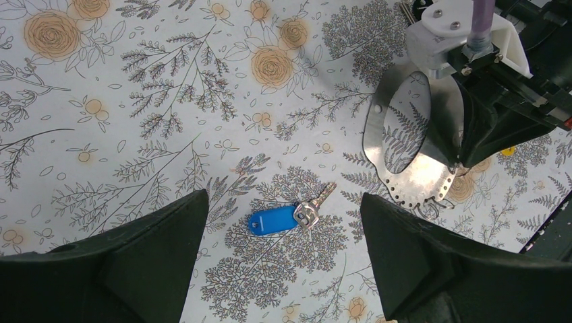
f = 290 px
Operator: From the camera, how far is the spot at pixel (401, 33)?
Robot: 31.0cm.
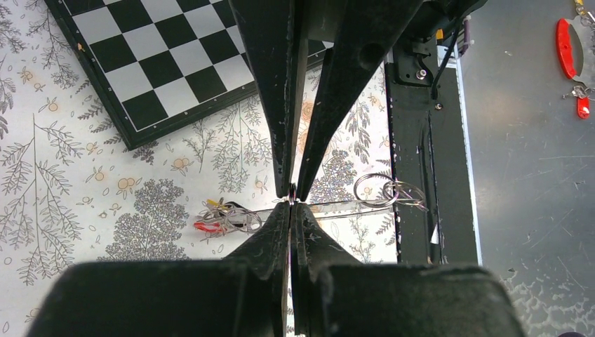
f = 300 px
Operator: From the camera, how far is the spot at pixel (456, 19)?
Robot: 37.7cm.
